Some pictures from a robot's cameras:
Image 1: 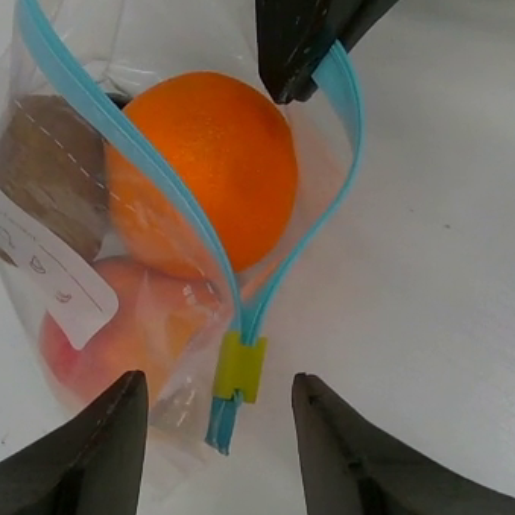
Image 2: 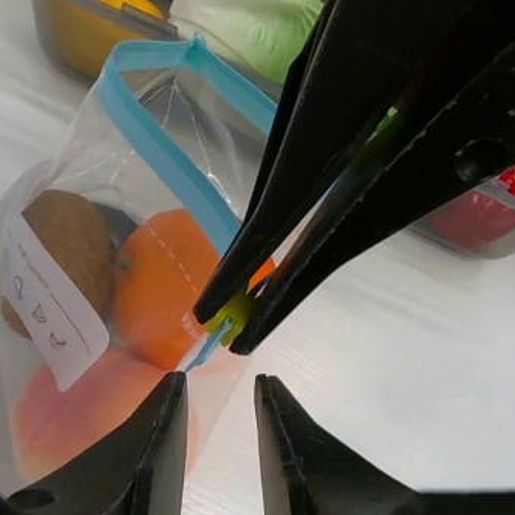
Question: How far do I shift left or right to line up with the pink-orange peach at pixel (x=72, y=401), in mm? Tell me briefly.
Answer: 60 mm to the left, more or less.

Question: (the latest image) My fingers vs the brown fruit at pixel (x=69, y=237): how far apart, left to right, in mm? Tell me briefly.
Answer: Looks like 62 mm to the left.

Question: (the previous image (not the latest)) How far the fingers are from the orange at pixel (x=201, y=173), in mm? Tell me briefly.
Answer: The fingertips are 80 mm from the orange at pixel (x=201, y=173).

